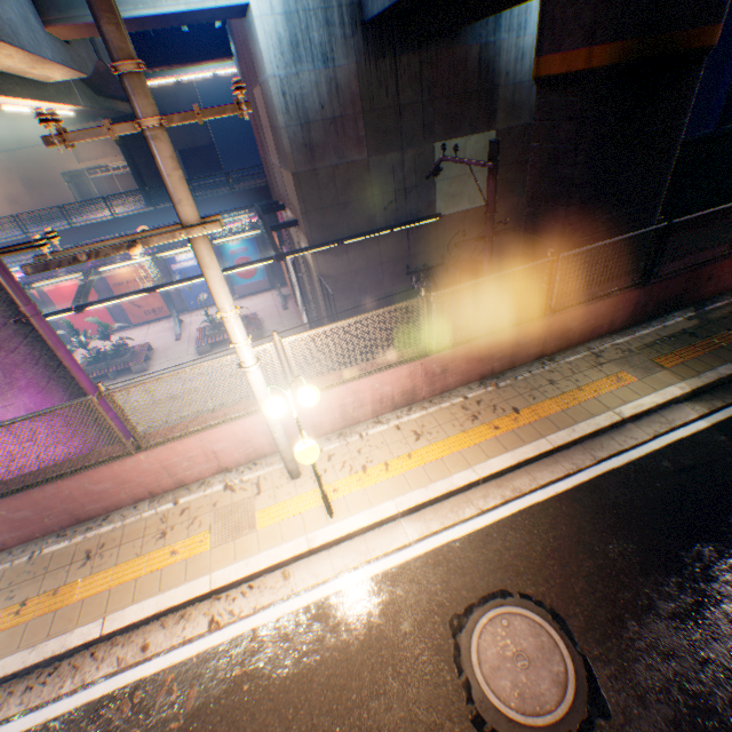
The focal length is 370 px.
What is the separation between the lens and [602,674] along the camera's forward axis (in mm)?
3836

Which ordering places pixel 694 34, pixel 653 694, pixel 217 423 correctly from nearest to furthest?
pixel 653 694 < pixel 217 423 < pixel 694 34

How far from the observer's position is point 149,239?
141 inches

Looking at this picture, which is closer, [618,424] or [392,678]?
[392,678]

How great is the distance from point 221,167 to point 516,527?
5426 centimetres

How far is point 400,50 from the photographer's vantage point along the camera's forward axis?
1341 cm

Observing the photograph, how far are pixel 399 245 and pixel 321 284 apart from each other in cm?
413

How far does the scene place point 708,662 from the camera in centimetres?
379

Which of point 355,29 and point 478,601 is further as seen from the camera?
point 355,29

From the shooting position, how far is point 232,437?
6.15 metres

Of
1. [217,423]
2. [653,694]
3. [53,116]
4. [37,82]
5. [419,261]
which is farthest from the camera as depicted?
[419,261]

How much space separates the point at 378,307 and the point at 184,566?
15079mm

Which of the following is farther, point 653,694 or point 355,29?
point 355,29

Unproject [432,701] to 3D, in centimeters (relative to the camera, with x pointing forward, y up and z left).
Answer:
(386, -354, -70)

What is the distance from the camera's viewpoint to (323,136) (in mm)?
14008

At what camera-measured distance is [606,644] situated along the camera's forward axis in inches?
158

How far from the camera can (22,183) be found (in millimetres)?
35969

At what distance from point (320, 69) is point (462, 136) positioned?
643 cm

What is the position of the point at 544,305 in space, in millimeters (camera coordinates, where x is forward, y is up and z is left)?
(6953, 1141, -3401)

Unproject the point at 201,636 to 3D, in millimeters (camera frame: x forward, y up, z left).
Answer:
(4664, -3447, 2092)

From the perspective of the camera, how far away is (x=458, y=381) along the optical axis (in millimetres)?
7262

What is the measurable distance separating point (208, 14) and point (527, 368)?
581 inches

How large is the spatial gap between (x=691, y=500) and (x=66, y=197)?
51.7m
